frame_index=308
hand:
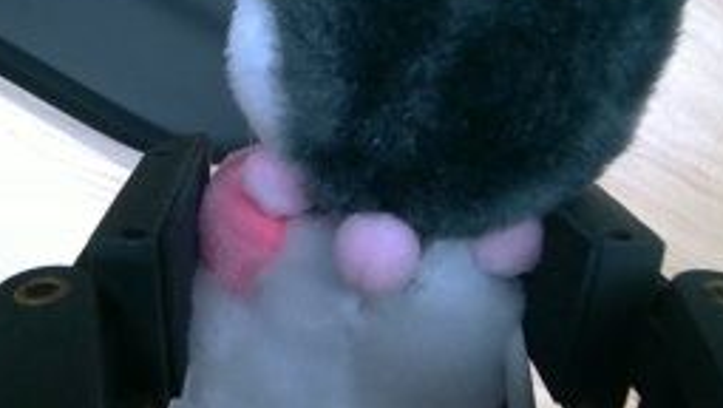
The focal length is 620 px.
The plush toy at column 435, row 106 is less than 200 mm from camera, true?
yes
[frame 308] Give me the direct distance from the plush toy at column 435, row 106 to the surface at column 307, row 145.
approximately 16 mm
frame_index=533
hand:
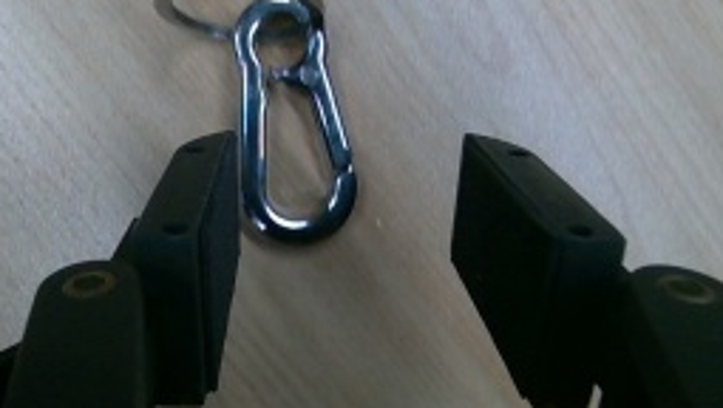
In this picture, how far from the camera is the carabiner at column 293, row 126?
approximately 123 mm
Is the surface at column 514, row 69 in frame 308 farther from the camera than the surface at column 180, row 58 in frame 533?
no
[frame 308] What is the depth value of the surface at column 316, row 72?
approximately 72 mm
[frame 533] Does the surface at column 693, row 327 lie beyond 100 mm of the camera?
no
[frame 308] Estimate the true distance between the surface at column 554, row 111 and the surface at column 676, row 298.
approximately 26 mm
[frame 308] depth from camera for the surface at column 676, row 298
approximately 76 mm
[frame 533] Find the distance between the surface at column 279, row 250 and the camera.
approximately 124 mm
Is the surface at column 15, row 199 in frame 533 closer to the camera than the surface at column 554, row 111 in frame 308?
no
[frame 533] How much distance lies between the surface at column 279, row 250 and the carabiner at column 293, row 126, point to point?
approximately 25 mm
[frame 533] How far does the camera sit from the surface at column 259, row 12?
approximately 118 mm
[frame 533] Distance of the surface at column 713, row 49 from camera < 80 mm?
no
